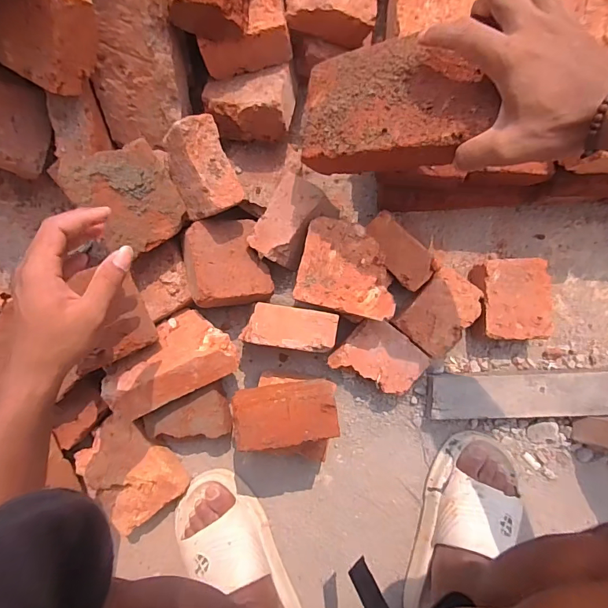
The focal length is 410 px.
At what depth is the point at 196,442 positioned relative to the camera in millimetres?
585

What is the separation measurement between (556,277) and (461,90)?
35.7 cm

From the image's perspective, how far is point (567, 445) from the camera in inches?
21.94

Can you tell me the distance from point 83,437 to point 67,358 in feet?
0.93

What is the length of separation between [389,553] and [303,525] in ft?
0.41

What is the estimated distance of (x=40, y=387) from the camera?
31.9cm

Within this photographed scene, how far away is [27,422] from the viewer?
0.32 metres

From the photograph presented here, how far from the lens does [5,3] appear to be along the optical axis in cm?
40.6

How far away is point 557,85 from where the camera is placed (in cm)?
28.9

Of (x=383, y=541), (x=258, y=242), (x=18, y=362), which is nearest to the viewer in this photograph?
(x=18, y=362)

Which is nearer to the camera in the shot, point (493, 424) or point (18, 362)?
point (18, 362)

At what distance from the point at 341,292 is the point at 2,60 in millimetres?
444

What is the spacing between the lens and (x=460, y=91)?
0.34 meters

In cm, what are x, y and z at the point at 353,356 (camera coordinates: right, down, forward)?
(6.3, 6.8, 53.0)

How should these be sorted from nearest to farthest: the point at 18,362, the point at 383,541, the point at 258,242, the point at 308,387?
the point at 18,362, the point at 308,387, the point at 258,242, the point at 383,541

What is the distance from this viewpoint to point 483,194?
1.784 ft

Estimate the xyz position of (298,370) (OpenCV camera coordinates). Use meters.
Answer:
(-0.008, 0.093, 0.571)

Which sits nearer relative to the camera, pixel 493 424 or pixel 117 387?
pixel 117 387

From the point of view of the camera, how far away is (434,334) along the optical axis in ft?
1.74

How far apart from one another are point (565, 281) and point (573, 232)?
68 millimetres

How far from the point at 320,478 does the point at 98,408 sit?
31.7 centimetres

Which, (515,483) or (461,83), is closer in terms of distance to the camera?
(461,83)

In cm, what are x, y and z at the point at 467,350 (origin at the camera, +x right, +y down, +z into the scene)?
(22.5, 6.4, 57.6)
